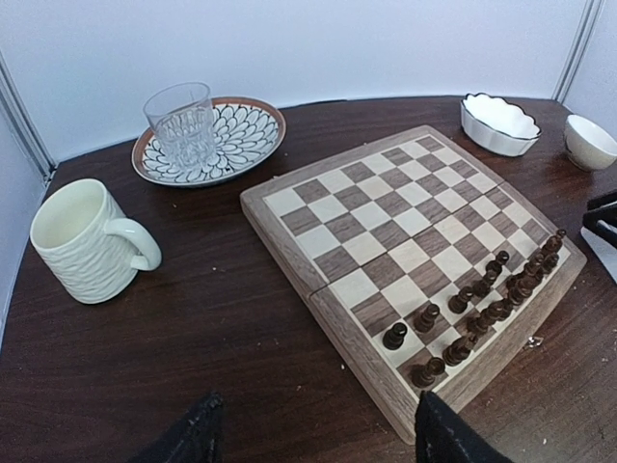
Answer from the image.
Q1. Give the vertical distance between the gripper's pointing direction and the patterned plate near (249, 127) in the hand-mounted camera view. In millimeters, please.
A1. up: 53

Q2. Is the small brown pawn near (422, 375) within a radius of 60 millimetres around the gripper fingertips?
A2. no

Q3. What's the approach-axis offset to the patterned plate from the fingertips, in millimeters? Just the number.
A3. 402

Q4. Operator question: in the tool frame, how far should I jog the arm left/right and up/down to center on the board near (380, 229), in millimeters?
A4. right: 57 and down: 28

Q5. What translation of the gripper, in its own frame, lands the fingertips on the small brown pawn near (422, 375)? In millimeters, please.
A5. right: 72, down: 84 and forward: 87

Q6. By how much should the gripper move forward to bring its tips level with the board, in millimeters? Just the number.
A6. 220

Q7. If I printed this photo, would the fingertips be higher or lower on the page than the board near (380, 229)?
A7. lower

